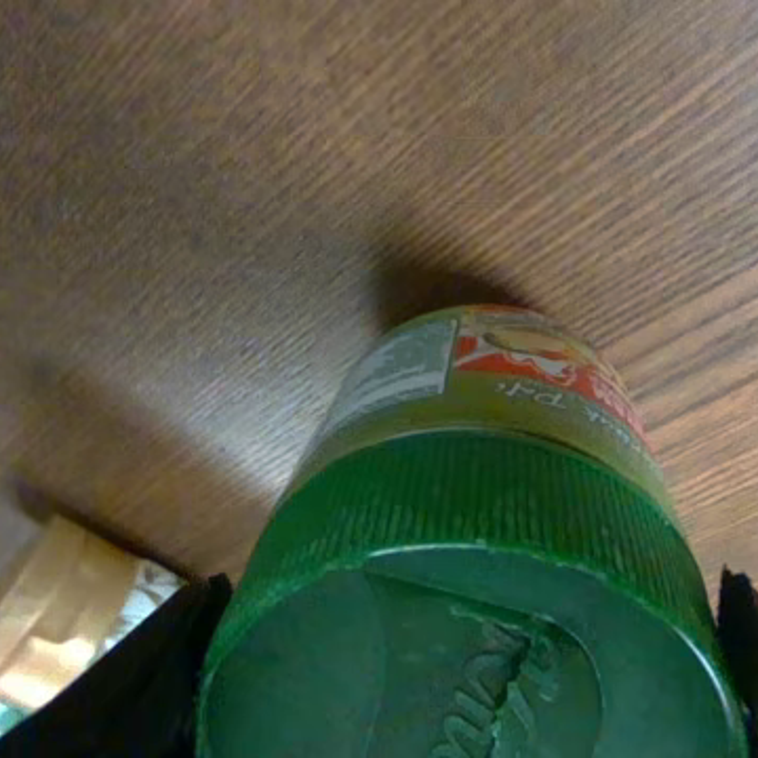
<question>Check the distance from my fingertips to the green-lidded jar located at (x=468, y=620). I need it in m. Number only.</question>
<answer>0.015</answer>
